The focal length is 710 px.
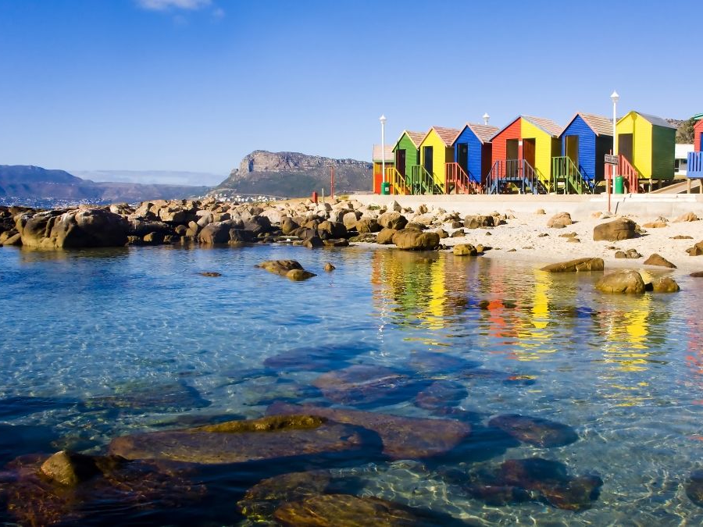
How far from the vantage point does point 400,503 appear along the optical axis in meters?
5.52

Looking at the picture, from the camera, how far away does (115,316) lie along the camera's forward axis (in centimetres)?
1451

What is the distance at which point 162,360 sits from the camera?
414 inches

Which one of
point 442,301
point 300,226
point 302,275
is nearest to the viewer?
point 442,301

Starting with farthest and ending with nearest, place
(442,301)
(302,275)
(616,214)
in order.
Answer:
(616,214), (302,275), (442,301)

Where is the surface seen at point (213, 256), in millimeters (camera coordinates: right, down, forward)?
(-5465, -279, 28567)

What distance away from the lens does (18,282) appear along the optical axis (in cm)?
2052

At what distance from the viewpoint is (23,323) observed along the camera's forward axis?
45.0 feet

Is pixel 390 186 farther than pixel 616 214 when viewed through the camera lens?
Yes

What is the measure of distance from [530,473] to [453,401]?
2.10 metres

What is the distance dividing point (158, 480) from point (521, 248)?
71.0ft

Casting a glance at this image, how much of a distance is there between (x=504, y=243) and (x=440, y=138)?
57.1 ft

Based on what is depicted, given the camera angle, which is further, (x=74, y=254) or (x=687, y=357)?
(x=74, y=254)

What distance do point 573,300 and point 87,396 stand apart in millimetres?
10153

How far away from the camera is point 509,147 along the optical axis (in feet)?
131

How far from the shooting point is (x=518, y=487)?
577cm

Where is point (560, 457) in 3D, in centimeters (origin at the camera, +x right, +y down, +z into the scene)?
(191, 177, 637)

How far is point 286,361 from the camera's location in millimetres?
10284

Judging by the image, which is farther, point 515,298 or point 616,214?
point 616,214

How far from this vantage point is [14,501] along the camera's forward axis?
18.5 feet

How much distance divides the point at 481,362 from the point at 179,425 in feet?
14.2

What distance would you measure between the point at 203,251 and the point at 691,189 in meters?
23.4

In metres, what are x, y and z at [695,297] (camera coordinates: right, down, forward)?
(7.51, 0.75, 15.00)
